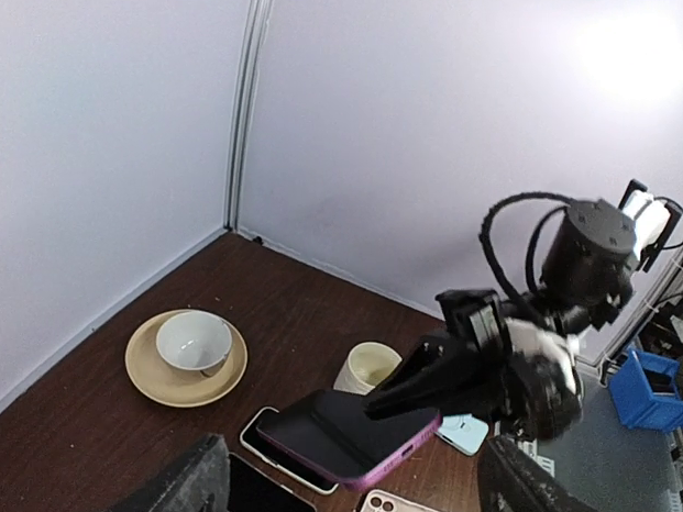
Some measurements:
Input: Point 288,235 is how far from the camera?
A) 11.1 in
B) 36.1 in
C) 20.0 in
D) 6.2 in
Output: B) 36.1 in
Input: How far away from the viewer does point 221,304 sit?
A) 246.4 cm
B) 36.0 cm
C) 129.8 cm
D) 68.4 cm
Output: D) 68.4 cm
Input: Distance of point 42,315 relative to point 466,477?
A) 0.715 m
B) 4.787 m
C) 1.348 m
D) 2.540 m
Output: A) 0.715 m
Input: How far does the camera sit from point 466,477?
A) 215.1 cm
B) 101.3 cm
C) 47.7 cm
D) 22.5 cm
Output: C) 47.7 cm
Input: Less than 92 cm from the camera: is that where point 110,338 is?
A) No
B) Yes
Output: B) Yes
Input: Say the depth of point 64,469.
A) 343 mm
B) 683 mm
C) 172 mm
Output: A) 343 mm
